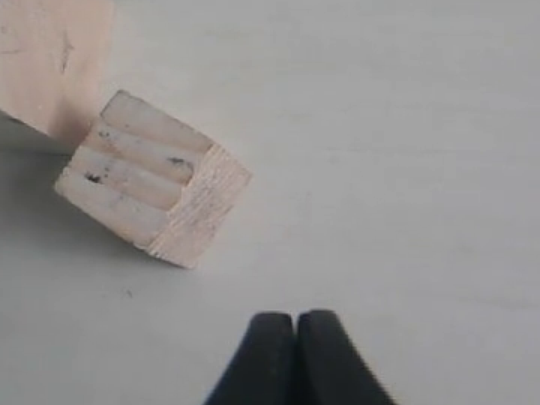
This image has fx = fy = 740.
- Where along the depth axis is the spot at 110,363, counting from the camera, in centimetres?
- roughly 32.7 cm
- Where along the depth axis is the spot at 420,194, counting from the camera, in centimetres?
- roughly 30.5 cm
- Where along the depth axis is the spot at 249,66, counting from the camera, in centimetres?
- roughly 34.1 cm
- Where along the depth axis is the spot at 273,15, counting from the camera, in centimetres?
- roughly 34.4 cm
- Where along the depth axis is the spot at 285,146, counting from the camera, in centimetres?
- roughly 32.7 cm
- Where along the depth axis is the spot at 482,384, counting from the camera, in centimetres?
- roughly 28.2 cm
